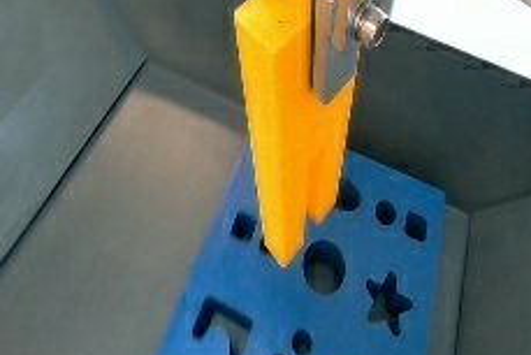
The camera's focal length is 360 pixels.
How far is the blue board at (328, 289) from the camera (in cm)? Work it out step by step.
Physical size ≈ 23.8 cm
Endpoints: (190, 274), (432, 302)
Size in the image = √((432 - 190)² + (302 - 274)²) = 244 px
Distance = focal length × physical size / size in the image = 360 × 23.8 / 244 = 35.1 cm
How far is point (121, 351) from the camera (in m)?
0.372
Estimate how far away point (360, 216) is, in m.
0.388
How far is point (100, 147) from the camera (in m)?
0.480
